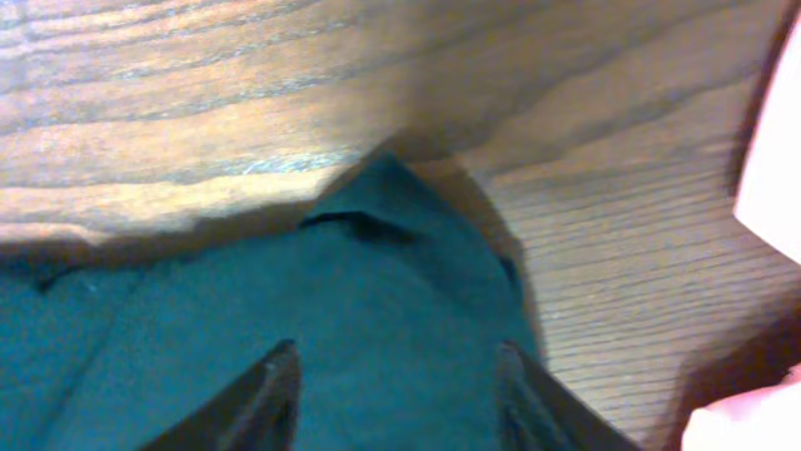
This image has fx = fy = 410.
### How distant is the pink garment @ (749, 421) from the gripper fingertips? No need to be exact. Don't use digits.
fourteen centimetres

